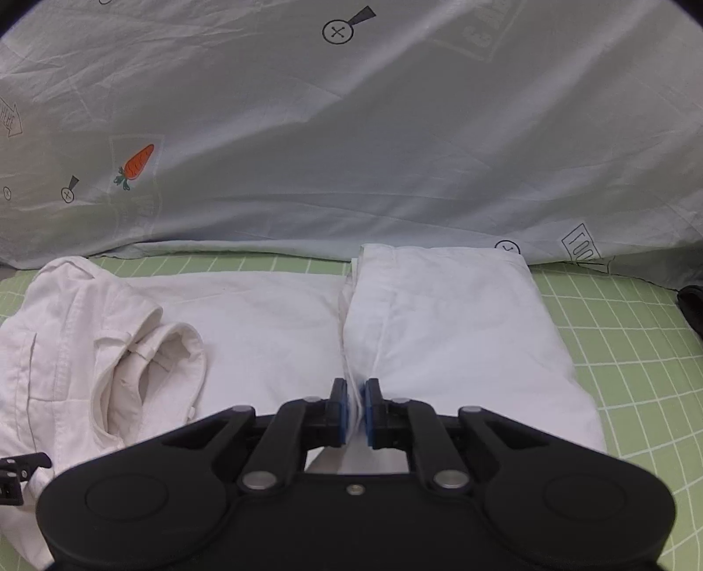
Which sits closer to the camera, the point at (453, 426) or the green checked sheet located at (615, 334), in this frame? Answer in a sentence.
Answer:
Looking at the point at (453, 426) and the green checked sheet located at (615, 334), the camera sits closer to the point at (453, 426).
Compute the depth of the point at (397, 115) in camera coordinates. Use millimetres. No need to be exact. Answer in a sentence.
Answer:
Along the camera's viewing axis, the point at (397, 115) is 275 millimetres out.
Measure the green checked sheet located at (615, 334) to the white trousers located at (273, 334), straight line. Use millimetres. No need to be exact. Answer in a sentence.
Answer:
The green checked sheet located at (615, 334) and the white trousers located at (273, 334) sit about 330 millimetres from each other.
How far from the camera would you say the point at (321, 188) is, in millimetres? No need to be exact. Answer in a sentence.
Answer:
The distance from the camera to the point at (321, 188) is 330 millimetres.
Of the point at (256, 111) and the point at (140, 415), which one is farther from the camera? Answer in a sentence.
Answer:
In terms of distance to the camera, between the point at (140, 415) and the point at (256, 111) the larger belongs to the point at (256, 111).
